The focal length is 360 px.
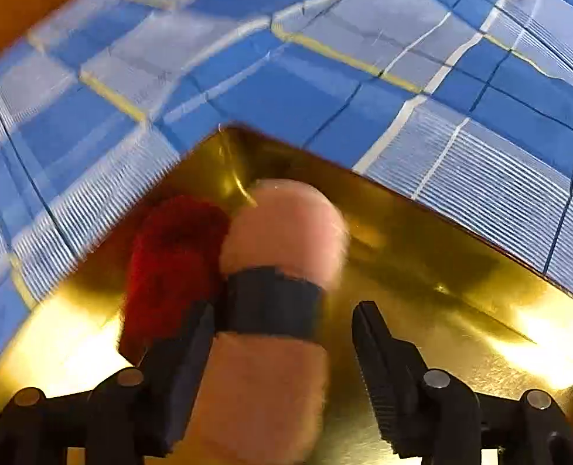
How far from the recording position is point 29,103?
326mm

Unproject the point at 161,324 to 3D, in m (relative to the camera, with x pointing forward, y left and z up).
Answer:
(0.153, 0.056, -0.042)

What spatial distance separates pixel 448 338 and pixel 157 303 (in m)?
0.142

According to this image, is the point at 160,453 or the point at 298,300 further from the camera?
the point at 298,300

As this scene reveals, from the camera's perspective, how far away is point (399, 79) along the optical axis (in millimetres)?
256

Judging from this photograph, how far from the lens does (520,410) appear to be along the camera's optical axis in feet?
0.213

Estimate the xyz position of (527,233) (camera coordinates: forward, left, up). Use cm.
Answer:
(18.3, -14.6, -0.2)

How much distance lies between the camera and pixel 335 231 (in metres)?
0.165

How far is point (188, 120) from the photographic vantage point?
0.249 m

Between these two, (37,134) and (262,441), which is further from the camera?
(37,134)

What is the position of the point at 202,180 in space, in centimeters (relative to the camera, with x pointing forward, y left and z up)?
(19.4, 4.6, 2.9)

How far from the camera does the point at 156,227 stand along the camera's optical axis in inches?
6.80

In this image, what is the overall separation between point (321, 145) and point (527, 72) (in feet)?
0.717

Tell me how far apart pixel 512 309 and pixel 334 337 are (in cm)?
9.1

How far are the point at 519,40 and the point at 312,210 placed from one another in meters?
0.324

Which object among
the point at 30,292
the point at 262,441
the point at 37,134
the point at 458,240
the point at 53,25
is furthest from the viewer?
the point at 53,25

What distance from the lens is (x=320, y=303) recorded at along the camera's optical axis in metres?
0.152

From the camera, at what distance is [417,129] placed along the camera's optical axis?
0.228 metres

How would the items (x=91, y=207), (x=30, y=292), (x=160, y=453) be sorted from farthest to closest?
(x=91, y=207), (x=30, y=292), (x=160, y=453)

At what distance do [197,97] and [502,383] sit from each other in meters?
0.278

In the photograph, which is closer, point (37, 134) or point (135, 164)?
point (135, 164)

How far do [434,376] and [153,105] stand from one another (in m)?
0.288

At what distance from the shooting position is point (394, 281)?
0.182 m
